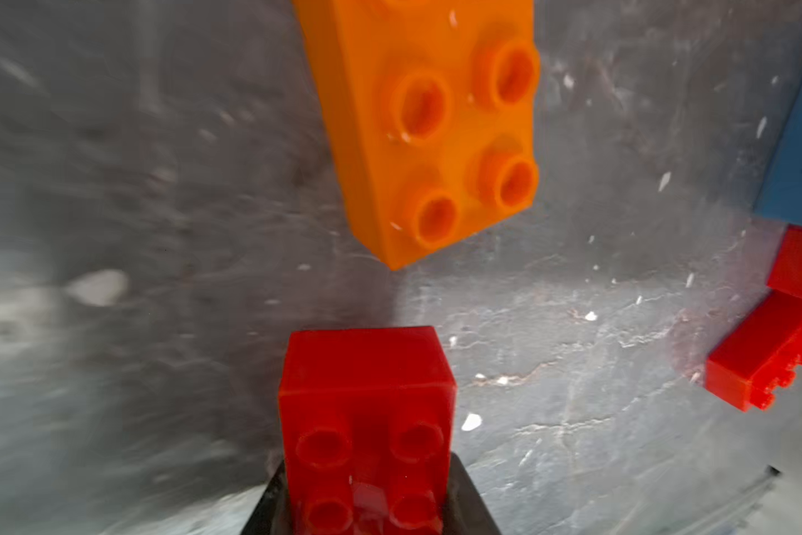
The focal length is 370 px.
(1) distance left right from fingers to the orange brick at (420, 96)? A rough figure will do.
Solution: 7 millimetres right, approximately.
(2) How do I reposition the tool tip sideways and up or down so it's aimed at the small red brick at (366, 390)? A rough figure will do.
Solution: Translate 1 millimetre left and 39 millimetres up.
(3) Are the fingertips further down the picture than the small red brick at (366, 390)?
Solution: Yes.
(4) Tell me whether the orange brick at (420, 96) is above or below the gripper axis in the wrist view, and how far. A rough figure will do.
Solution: Estimate: 85 millimetres up.
